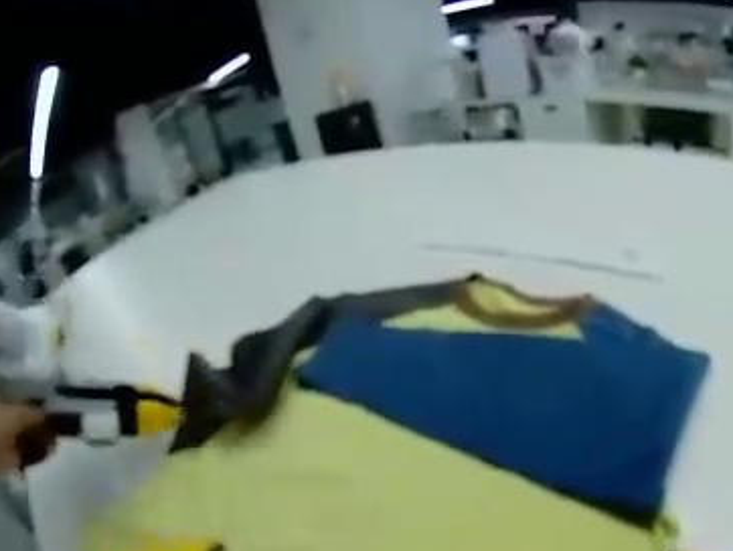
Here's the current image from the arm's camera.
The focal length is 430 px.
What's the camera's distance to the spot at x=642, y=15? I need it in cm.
368 centimeters

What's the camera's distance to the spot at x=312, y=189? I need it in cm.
104 centimeters

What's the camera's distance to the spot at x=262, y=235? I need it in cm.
81 centimeters

